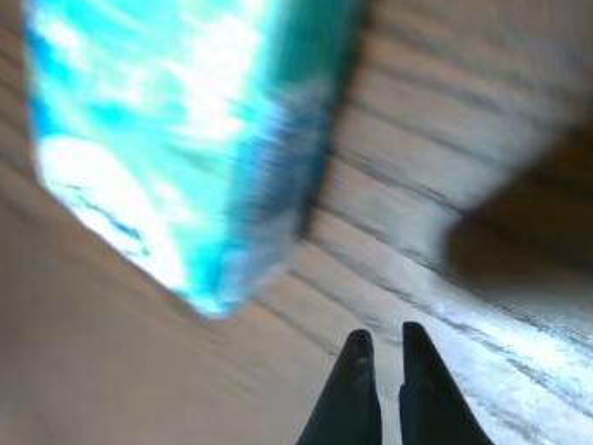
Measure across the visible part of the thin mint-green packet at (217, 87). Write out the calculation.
True size ≈ 5.8 cm
Endpoints: (29, 84), (338, 89)
Size in pixels = √((338 − 29)² + (89 − 84)²) = 309 px
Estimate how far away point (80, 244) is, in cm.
17.4
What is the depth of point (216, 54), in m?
0.082
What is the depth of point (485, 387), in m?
0.110
